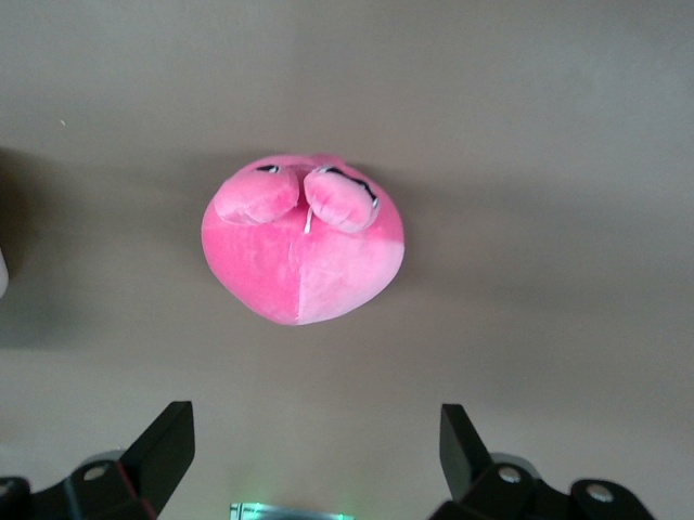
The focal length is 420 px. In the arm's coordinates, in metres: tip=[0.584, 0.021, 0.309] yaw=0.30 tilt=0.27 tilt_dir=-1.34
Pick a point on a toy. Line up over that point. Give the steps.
Toy: pixel (305, 238)
Going straight down, the gripper lands at: (337, 251)
Gap right in the image ≈ -0.024 m
Gap up in the image ≈ 0.014 m
Image right, in the arm's axes = (cos(yaw), sin(yaw)) = (cos(0.30), sin(0.30)) = (0.955, 0.296)
Image up, in the arm's axes = (-sin(yaw), cos(yaw)) = (-0.296, 0.955)
Move = gap right × image right + gap up × image up = -0.024 × (0.955, 0.296) + 0.014 × (-0.296, 0.955) = (-0.027, 0.006) m
Goal = tip + move = (0.584, 0.021) + (-0.027, 0.006) = (0.557, 0.027) m
Length of the move = √((-0.027)² + 0.006²) = 0.028 m
Lined up to begin with (within 0.02 m)? 0.028 ≥ 0.02, so no
